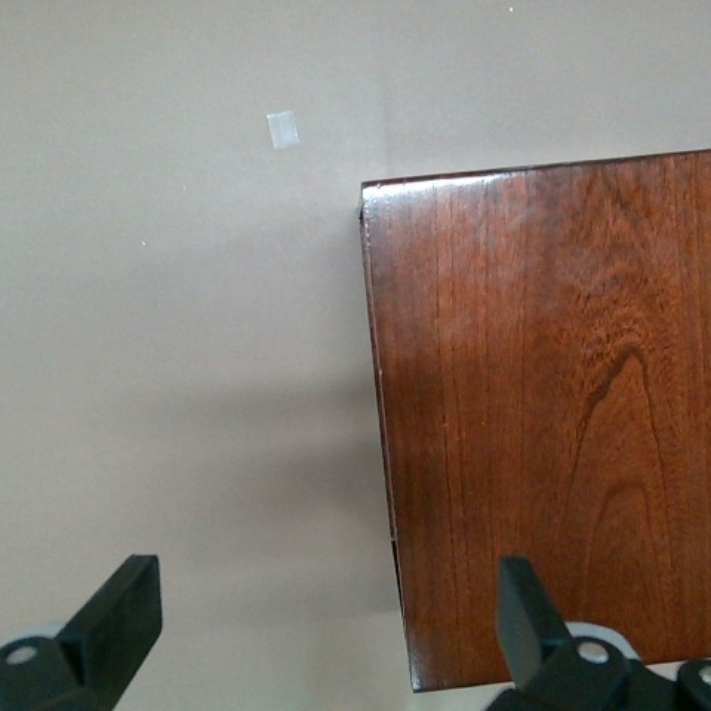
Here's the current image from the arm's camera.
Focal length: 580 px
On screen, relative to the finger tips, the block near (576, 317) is higher.
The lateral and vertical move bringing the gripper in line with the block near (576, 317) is 13.9 cm right and 7.3 cm up.
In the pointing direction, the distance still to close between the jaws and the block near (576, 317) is 19.3 cm.
